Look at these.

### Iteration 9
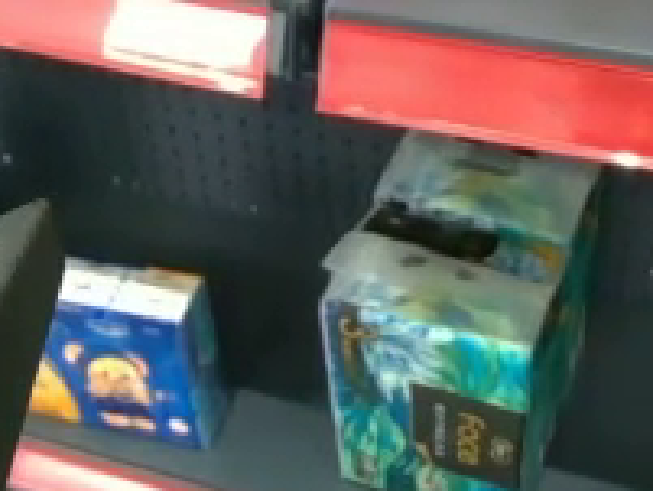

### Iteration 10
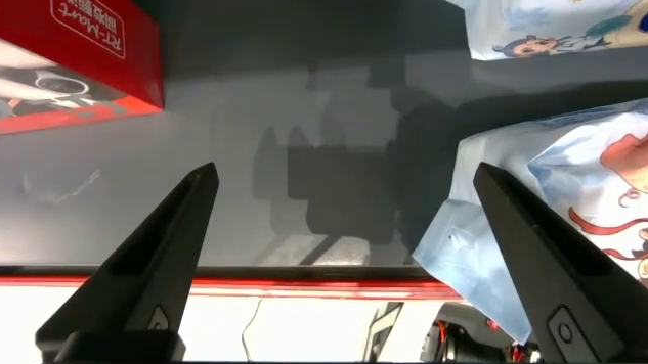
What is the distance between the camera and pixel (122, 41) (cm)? around 19.5 centimetres
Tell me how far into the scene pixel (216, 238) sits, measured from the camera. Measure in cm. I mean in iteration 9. around 88.3 centimetres
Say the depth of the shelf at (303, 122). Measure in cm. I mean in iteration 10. around 21.7 centimetres
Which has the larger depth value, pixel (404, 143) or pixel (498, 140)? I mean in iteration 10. pixel (404, 143)
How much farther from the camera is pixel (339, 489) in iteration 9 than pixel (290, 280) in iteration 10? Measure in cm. 51.1 centimetres
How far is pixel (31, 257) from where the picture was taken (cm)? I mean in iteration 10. around 23.5 centimetres
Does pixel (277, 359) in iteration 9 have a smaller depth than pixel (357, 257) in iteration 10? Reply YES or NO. NO
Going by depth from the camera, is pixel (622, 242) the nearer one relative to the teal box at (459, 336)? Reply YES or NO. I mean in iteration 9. NO
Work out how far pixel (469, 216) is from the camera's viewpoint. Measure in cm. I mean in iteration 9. around 65.3 centimetres
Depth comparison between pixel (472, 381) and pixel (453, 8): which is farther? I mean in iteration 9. pixel (472, 381)
